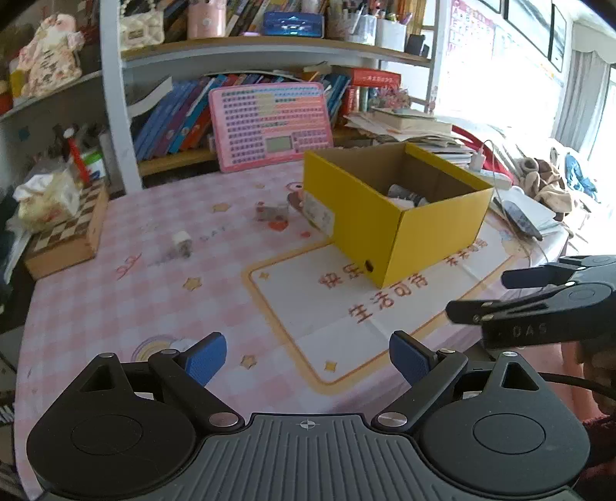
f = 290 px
Depth estimate for the box located at 400,227, please. In centimetres, please. Digits only.
Answer: 30.8
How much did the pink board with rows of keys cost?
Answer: Can't tell from the photo.
Which is farther from the spot the photo was taken from, the pink toy board located at 271,122 or the point located at 180,241?
Answer: pink toy board
Not the pixel distance, the real one: how far is the box located at 400,227 from the pink toy board located at 271,122 (centimetres)? Digits only.
Answer: 51.3
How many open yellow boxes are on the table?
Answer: One.
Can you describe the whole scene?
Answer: A table with a pink checked cover holds an open yellow box, a pink toy board and a few small objects, with a checkered wooden box at the left. Behind it are shelves of books and a bright window area on the right. Black gripper parts with blue pads fill the bottom of the view, and another black device reaches in from the right.
